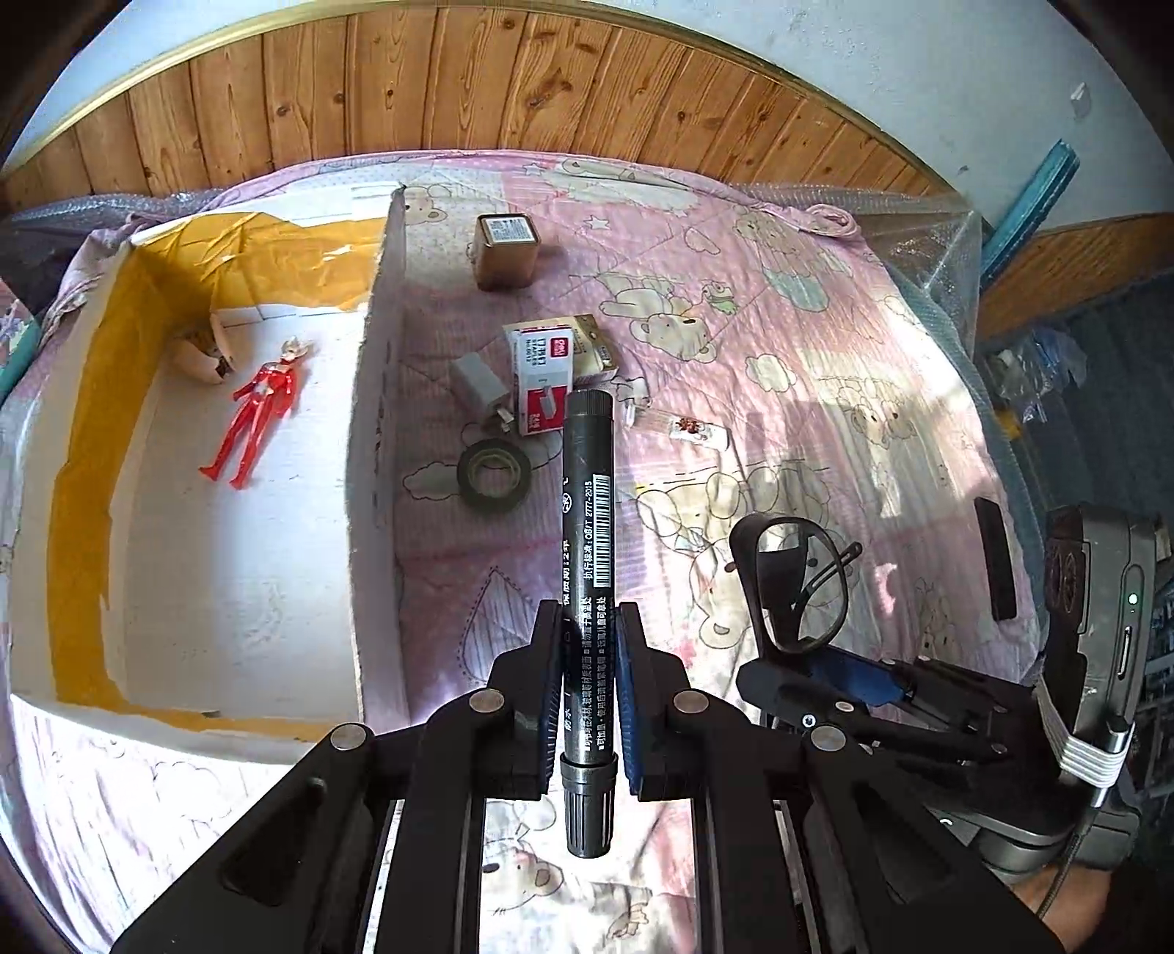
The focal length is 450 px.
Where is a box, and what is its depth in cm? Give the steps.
Location: (544, 356)
Edge pixels: (514, 382), (573, 378)
Size in pixels = √((573 − 514)² + (382 − 378)²) = 59 px
True size ≈ 4.0 cm
Distance from the camera = focal length × true size ÷ size in pixels = 450 × 4.0 ÷ 59 = 30.5 cm
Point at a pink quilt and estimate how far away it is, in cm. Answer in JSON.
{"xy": [756, 319], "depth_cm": 42.8}
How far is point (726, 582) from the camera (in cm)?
30.7
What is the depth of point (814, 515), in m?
0.352
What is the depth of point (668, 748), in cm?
7.1
